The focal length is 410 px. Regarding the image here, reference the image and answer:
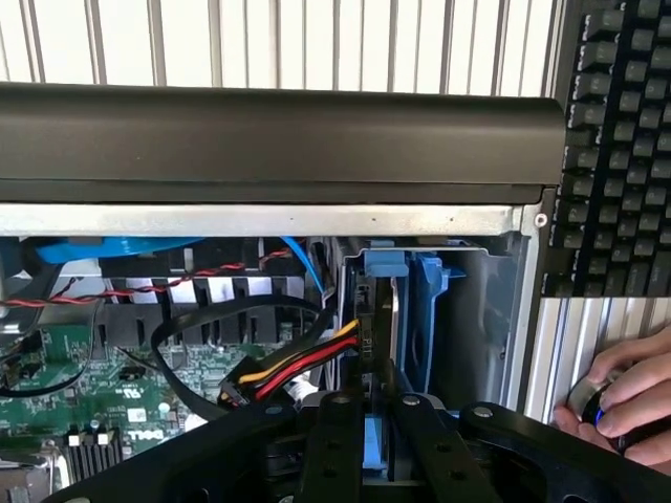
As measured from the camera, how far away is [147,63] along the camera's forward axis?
28.4cm

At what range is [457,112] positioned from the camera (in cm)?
14.1

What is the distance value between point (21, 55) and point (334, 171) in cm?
27.5

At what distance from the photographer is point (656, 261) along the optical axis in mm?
313

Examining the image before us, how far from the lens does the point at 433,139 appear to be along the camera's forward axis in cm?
13.9

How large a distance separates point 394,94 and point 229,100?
0.06 metres

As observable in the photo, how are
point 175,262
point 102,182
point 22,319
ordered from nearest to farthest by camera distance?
1. point 102,182
2. point 22,319
3. point 175,262

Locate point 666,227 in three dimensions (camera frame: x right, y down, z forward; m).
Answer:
(0.249, -0.021, 0.306)

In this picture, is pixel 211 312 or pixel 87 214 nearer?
pixel 87 214

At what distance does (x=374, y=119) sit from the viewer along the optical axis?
0.14 m

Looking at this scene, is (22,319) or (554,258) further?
(554,258)

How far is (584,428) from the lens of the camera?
35.2 cm

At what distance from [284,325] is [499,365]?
4.54 inches

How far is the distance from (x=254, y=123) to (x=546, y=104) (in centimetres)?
10.3

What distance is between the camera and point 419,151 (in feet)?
0.46

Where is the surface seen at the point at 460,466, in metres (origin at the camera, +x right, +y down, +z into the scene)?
(0.023, 0.038, 0.075)

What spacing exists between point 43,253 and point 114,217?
49mm

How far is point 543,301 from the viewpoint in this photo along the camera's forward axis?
353 millimetres

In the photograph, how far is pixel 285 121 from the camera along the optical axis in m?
0.13

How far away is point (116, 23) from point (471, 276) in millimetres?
283

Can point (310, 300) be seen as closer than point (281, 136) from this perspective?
No

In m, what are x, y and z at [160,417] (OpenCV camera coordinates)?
(-0.138, 0.128, 0.324)

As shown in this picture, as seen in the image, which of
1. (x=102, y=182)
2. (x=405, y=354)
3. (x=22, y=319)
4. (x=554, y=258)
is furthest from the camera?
(x=554, y=258)
